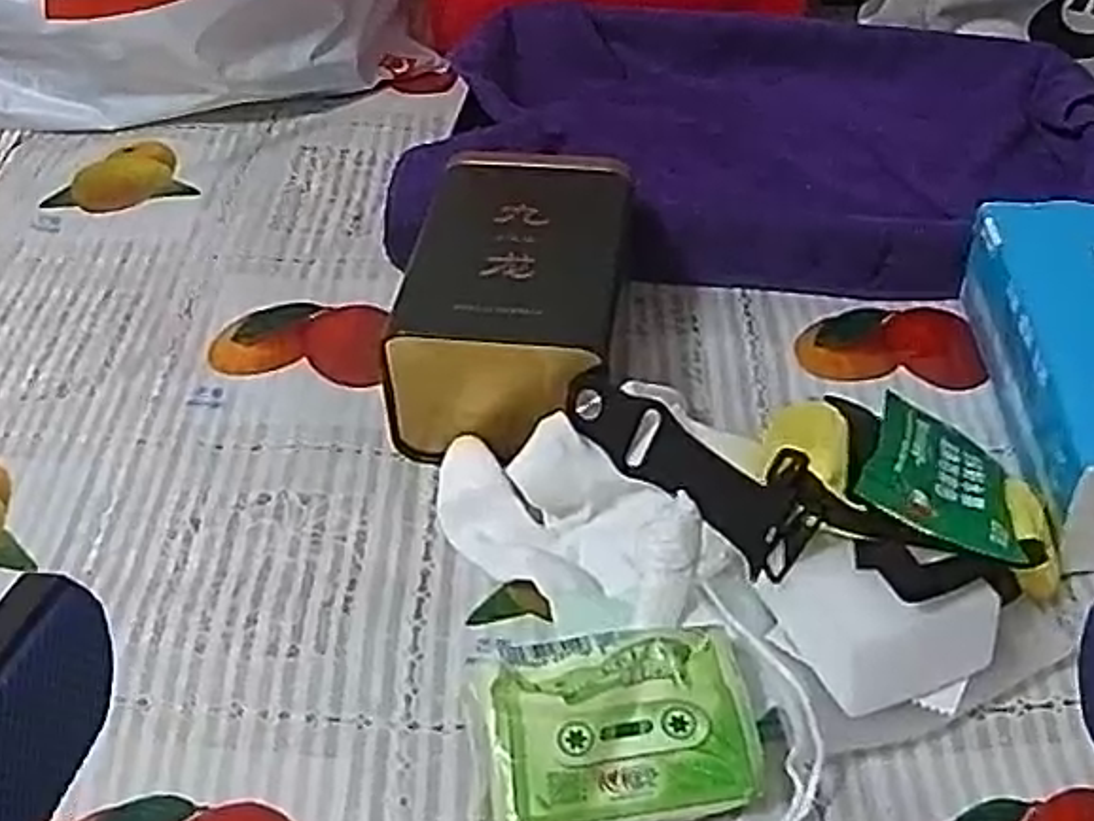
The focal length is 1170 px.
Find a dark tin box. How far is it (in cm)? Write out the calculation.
Position in the image: (510, 303)
Edges: (396, 300), (616, 321)
Span in pixels = sqrt((616 - 396)^2 + (321 - 300)^2) = 221 px
Actual span ≈ 7.8 cm
Depth = focal length * actual span / span in pixels = 1170 * 7.8 / 221 = 41.3 cm
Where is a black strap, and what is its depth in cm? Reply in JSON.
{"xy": [714, 483], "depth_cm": 36.2}
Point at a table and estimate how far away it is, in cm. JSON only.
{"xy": [279, 644], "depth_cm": 35.3}
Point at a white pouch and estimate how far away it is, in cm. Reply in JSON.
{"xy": [894, 634], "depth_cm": 30.7}
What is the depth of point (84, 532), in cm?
39.1
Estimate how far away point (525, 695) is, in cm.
30.0
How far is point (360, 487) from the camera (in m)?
0.417
